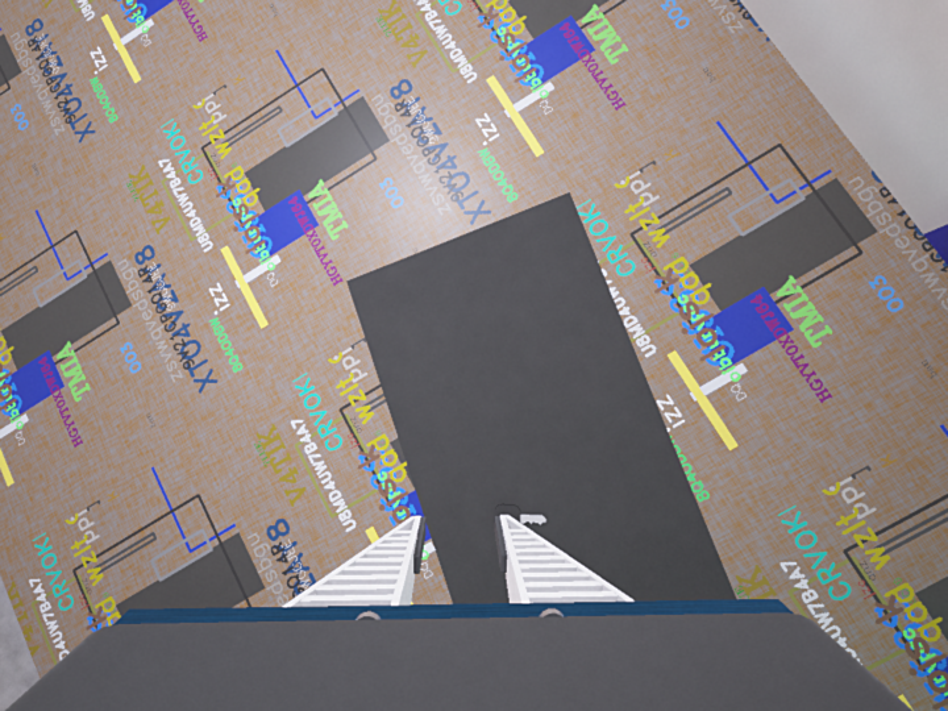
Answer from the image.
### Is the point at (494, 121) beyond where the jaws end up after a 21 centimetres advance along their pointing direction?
Yes.

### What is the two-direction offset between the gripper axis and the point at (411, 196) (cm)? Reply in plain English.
Translate 5.0 centimetres left and 17.7 centimetres up.

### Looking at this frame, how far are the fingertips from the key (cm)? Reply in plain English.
Distance is 30.3 centimetres.

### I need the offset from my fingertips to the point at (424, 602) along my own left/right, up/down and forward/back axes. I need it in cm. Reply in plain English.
It needs 3.5 centimetres left, 21.3 centimetres down and 27.0 centimetres forward.

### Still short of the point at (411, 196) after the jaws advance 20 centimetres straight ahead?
Yes.

